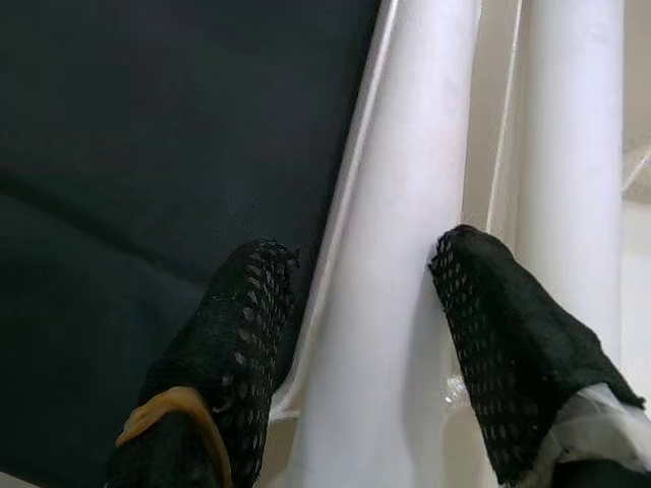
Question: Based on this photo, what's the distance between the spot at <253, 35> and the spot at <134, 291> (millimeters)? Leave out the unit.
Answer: 129

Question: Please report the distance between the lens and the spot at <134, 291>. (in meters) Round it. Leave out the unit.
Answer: 0.16

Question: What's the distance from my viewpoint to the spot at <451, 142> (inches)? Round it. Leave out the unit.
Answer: 5

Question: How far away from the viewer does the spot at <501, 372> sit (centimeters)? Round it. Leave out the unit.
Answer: 7

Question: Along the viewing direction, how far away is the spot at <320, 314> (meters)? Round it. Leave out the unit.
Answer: 0.10

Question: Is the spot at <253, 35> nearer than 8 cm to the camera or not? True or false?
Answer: False.

